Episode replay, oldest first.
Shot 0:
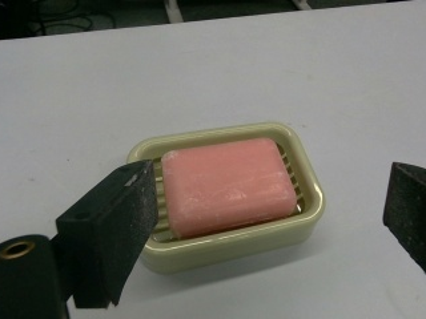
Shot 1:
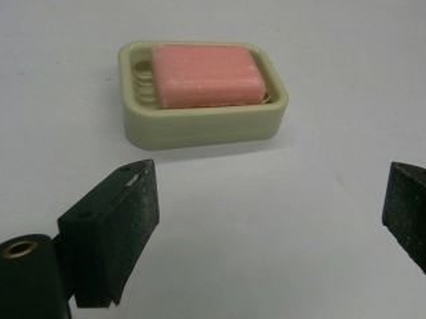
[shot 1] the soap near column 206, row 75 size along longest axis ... 76mm
